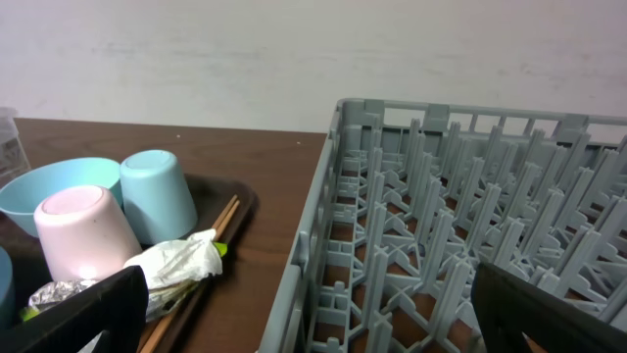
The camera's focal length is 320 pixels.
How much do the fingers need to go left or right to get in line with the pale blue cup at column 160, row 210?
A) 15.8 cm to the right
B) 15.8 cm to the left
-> B
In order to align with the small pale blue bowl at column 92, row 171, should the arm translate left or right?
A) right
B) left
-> B
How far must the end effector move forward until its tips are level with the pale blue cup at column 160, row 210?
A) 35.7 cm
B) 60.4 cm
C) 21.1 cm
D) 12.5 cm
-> C
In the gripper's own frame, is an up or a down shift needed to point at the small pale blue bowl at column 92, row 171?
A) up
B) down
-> B
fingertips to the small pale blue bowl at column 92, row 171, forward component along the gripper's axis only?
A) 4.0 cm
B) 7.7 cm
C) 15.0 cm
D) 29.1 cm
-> D
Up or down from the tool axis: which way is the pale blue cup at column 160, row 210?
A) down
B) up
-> A
